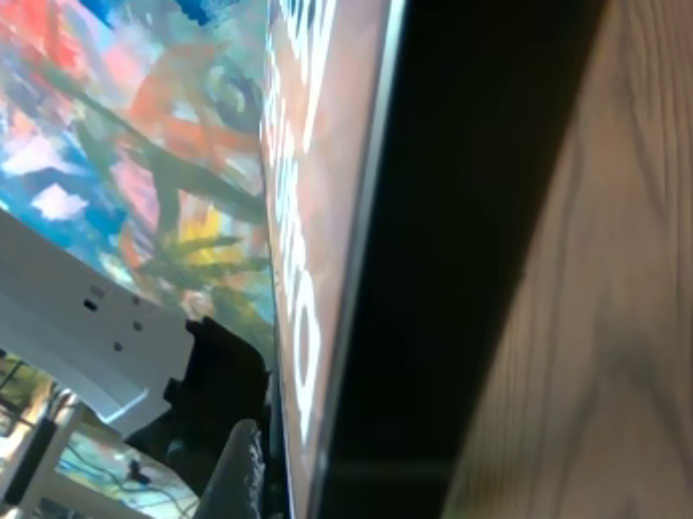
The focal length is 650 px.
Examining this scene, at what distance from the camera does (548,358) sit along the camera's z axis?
38.8 cm

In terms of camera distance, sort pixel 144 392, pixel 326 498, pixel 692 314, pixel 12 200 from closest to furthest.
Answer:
pixel 326 498
pixel 692 314
pixel 144 392
pixel 12 200

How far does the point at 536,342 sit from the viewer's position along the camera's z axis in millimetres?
402

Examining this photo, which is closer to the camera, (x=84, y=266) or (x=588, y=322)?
(x=84, y=266)

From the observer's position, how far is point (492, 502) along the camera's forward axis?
1.203 feet

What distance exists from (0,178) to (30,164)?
117mm

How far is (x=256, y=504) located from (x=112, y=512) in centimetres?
169.3

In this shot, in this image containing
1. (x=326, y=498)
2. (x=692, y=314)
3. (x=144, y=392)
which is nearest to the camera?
(x=326, y=498)

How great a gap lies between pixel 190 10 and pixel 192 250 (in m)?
0.582

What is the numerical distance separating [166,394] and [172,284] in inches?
44.66

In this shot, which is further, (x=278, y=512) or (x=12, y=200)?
(x=12, y=200)

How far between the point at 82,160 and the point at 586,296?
3.364 ft

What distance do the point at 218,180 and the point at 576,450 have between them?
893 millimetres

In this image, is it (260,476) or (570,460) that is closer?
(260,476)

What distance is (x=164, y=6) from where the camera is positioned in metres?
0.861

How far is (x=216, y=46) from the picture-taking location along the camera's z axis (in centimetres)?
89.7

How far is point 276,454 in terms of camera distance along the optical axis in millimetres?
84

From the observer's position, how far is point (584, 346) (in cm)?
37.1

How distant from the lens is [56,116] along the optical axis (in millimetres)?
1085

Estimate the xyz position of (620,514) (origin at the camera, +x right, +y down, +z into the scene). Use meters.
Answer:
(0.119, 0.112, 0.306)

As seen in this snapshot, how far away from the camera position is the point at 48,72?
1004 millimetres

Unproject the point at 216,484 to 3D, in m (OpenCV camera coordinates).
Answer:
(-0.015, 0.026, 0.075)

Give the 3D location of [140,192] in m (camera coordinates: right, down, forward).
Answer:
(-0.397, -0.129, 1.210)
